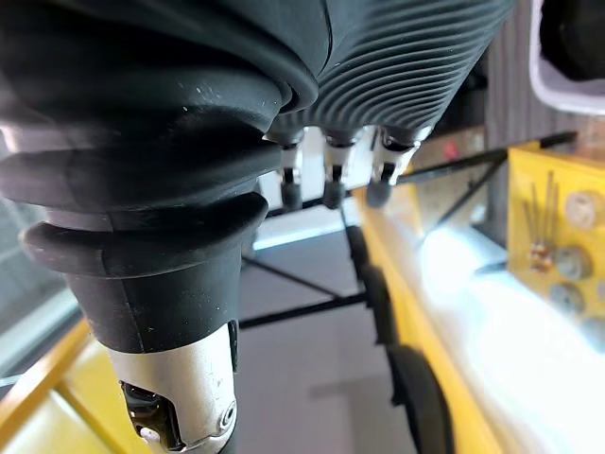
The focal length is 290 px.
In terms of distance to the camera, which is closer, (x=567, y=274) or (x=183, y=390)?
(x=183, y=390)

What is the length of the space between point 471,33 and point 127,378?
124 mm

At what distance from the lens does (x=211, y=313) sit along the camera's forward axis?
7.5 centimetres

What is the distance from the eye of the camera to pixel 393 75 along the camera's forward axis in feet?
0.26

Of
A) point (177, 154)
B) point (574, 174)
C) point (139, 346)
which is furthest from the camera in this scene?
point (574, 174)

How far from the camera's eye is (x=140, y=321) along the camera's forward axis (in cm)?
6.8

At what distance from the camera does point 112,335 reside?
71mm

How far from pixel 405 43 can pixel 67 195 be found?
78mm

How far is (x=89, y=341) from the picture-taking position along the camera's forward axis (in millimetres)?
657

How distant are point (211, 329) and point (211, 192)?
3.9 cm

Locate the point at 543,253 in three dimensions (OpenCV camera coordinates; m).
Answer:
(0.665, 0.039, 0.776)

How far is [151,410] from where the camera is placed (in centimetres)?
8.4

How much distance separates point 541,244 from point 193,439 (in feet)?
3.21

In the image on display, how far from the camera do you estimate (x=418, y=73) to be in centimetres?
8.0

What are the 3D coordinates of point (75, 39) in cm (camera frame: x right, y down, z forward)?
(-3.0, -2.7, 3.8)

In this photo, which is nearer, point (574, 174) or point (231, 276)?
point (231, 276)

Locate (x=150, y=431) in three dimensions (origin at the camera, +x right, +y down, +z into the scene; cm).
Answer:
(-4.5, 5.9, 8.7)

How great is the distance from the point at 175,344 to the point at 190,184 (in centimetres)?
4.4

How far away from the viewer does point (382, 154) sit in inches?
6.32

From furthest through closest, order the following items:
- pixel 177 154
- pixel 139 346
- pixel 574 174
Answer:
1. pixel 574 174
2. pixel 139 346
3. pixel 177 154

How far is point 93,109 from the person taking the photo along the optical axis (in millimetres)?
44

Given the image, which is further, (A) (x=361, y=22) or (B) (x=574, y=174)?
(B) (x=574, y=174)

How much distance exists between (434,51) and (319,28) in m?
0.04
